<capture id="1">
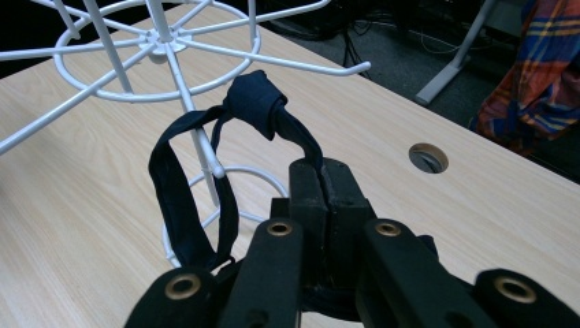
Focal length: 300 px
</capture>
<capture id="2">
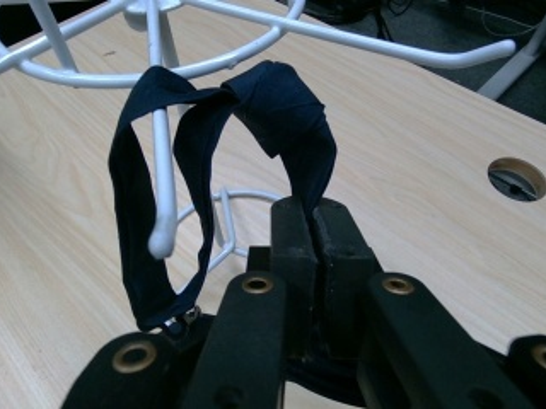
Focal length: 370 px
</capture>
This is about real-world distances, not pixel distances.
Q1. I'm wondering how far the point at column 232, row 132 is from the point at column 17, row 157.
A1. About 209 millimetres.

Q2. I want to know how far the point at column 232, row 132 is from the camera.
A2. Somewhere near 362 millimetres.

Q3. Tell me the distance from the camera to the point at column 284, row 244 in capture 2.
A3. Somewhere near 83 millimetres.

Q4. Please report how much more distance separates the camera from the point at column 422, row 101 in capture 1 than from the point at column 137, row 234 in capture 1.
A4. Approximately 1048 millimetres.

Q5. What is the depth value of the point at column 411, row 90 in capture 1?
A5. Depth: 1425 millimetres.

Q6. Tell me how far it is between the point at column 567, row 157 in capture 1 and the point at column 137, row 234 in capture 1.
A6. 1560 millimetres

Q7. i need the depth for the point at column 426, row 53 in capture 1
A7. Close to 1609 millimetres.

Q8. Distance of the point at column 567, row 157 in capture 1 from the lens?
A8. Its depth is about 1194 millimetres.

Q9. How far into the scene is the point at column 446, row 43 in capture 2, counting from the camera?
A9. Around 1472 millimetres.

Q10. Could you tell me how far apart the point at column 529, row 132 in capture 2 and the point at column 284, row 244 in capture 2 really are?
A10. Somewhere around 372 millimetres.

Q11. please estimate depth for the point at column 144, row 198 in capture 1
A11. About 326 millimetres.

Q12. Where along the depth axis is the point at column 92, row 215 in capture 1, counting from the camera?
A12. It's 313 millimetres away.

